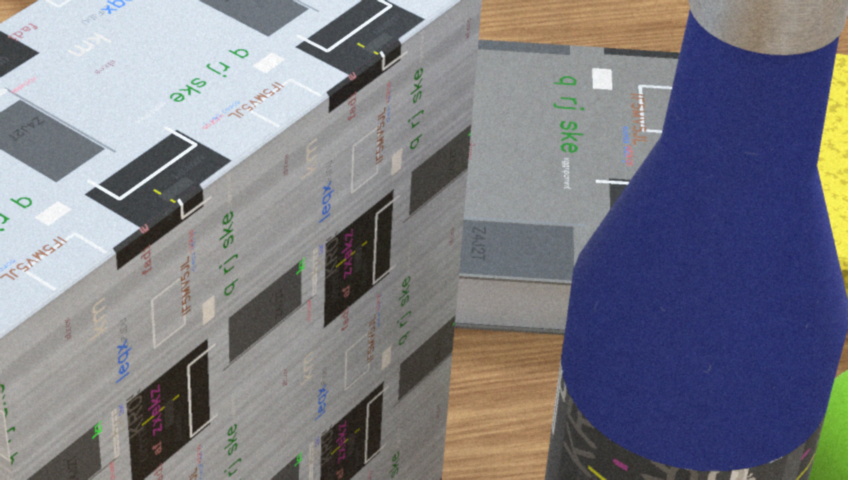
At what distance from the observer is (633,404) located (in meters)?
0.428

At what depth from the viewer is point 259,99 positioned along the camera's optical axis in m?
0.396

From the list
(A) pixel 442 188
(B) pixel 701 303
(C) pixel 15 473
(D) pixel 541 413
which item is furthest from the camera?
(D) pixel 541 413

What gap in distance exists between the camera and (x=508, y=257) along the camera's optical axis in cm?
61.8

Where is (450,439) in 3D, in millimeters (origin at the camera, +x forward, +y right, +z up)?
(592, 8, -58)

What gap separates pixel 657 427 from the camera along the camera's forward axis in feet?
1.405

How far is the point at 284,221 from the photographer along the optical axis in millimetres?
407

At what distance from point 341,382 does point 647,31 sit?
320 millimetres

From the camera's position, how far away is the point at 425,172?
0.448 meters

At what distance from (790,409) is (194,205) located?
13.6 centimetres

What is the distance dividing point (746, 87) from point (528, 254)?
0.784ft

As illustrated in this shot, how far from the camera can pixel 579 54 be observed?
695 mm

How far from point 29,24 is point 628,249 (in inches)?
5.10

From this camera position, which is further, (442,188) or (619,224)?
(442,188)

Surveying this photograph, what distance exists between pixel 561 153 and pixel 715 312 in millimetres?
249

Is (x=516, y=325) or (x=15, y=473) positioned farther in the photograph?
(x=516, y=325)

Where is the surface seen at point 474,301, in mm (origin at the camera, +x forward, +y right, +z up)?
(620, 15, -19)

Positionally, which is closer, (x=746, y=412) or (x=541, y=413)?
(x=746, y=412)

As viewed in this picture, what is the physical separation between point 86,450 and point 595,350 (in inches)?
4.34

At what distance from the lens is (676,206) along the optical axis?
40.8cm

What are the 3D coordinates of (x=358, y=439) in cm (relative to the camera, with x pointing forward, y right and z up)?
(48.2, -1.5, -4.7)

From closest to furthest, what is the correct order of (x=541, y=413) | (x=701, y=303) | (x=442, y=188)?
1. (x=701, y=303)
2. (x=442, y=188)
3. (x=541, y=413)

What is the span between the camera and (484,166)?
64.9cm
